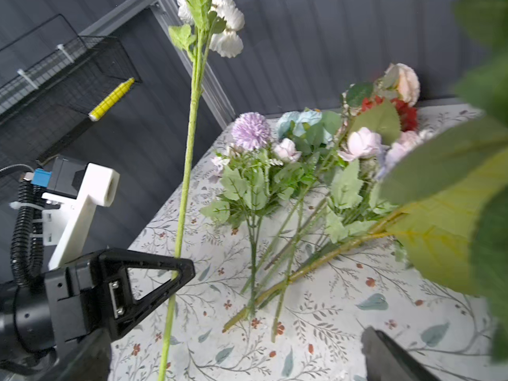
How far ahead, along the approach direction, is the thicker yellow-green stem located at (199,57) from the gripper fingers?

26.8 centimetres.

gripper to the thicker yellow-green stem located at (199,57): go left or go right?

Left.

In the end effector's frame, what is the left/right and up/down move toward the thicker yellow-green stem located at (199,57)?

Left 4.1 centimetres, up 8.1 centimetres.

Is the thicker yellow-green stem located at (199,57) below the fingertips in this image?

No.

